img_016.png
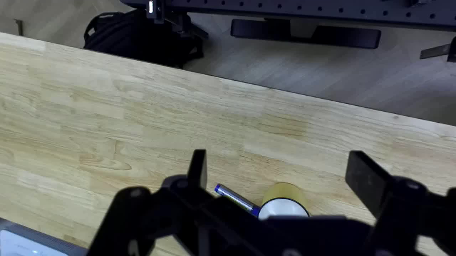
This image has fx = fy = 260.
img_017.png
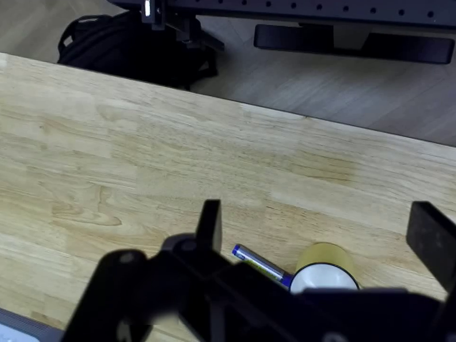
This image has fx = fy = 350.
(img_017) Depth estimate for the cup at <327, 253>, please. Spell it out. Forty-nine centimetres
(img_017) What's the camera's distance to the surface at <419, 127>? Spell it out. One hundred seventeen centimetres
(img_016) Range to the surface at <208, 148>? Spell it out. Fifty-seven centimetres
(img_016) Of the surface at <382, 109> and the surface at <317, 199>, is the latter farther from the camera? No
